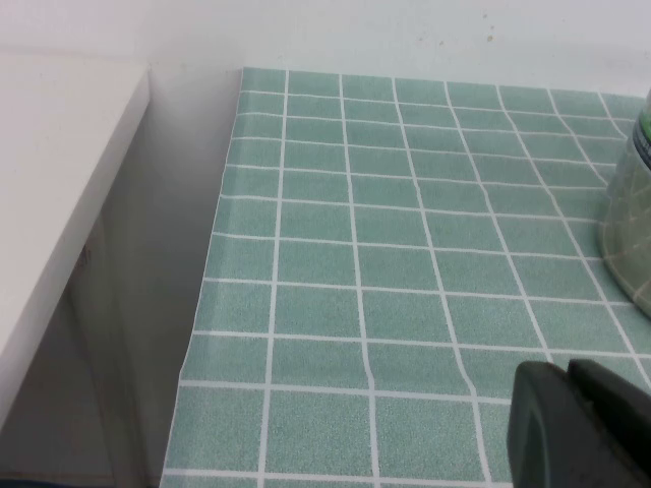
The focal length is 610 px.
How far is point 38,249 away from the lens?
0.376 meters

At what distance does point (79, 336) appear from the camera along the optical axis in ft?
2.370

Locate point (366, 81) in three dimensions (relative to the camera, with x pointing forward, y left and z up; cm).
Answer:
(58.8, -4.3, 16.3)

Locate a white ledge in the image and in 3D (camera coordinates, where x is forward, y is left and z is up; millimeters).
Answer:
(52, 193), at (419, 182, 40)

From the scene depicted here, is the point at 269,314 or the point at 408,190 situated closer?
the point at 269,314

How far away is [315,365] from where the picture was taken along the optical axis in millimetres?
322

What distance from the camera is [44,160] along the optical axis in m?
0.447

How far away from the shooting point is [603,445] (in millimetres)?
82

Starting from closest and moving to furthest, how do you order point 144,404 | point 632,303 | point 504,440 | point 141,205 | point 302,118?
point 504,440, point 632,303, point 302,118, point 141,205, point 144,404

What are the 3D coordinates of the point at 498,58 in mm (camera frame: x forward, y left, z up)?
(580, -166, 182)

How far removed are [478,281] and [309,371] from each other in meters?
0.132

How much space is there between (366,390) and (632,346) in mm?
160

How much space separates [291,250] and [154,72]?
0.956ft

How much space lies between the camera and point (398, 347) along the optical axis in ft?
1.106

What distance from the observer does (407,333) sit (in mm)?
345

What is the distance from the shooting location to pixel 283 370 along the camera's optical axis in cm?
31.7

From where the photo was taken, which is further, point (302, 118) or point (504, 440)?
point (302, 118)

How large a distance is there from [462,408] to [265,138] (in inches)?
10.84
